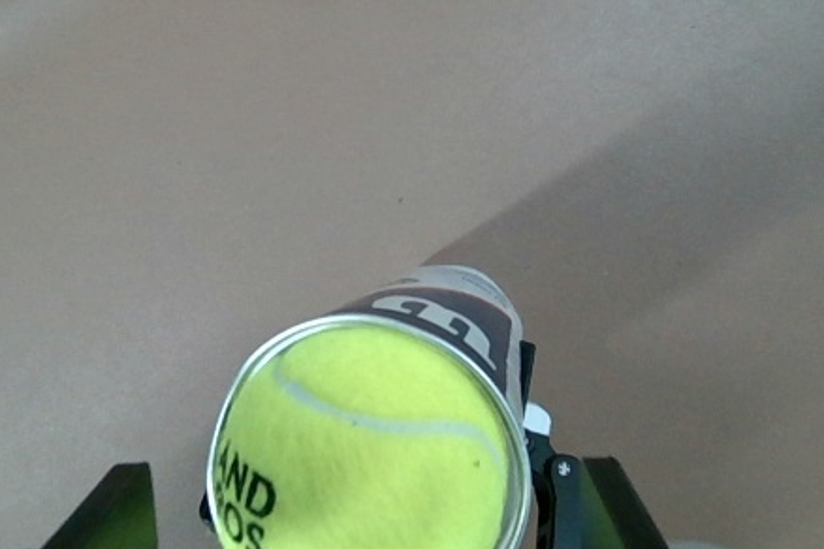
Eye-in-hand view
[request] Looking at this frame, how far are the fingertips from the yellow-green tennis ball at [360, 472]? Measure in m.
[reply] 0.011
